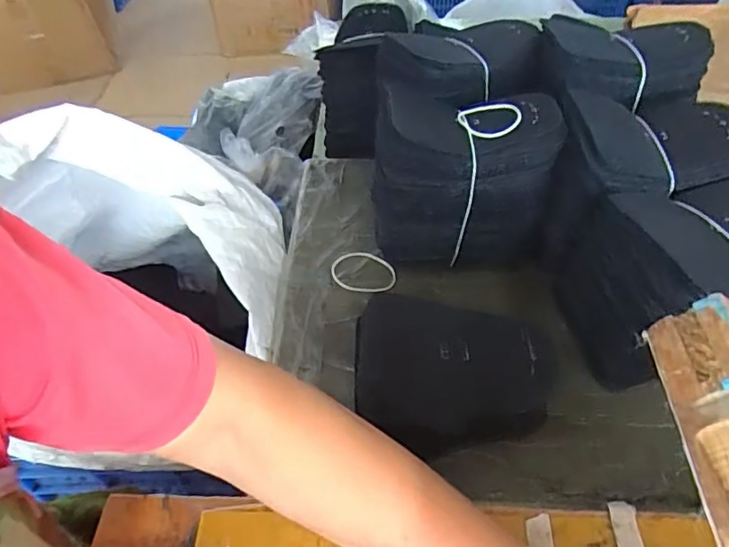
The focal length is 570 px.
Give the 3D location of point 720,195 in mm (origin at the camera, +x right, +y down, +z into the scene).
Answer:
(275, -60, 438)

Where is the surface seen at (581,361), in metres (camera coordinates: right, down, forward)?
(0.186, 0.076, 0.486)

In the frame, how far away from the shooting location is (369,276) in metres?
0.55

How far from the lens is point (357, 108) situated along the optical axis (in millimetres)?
640

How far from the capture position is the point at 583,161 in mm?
441

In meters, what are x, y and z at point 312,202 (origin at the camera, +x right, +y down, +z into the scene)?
(-0.057, -0.079, 0.626)

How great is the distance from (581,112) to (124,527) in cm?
45.1

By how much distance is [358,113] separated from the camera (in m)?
0.64

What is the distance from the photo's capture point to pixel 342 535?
310 millimetres

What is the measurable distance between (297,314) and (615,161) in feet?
0.99

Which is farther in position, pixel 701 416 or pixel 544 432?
pixel 544 432

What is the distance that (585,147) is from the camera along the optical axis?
1.449ft

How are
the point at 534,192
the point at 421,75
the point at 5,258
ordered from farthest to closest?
the point at 421,75, the point at 534,192, the point at 5,258

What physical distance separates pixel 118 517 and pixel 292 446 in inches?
6.27

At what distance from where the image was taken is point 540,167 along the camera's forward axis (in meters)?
0.45

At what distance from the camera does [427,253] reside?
0.52 meters

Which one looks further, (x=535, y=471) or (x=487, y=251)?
(x=487, y=251)

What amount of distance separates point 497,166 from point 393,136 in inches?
3.42

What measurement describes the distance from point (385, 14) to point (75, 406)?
2.054 ft

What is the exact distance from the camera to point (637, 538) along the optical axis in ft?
1.16

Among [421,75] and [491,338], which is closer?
[491,338]

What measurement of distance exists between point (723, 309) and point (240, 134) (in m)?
1.00

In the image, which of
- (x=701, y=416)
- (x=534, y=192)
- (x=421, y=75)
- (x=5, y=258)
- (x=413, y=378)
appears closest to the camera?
(x=701, y=416)
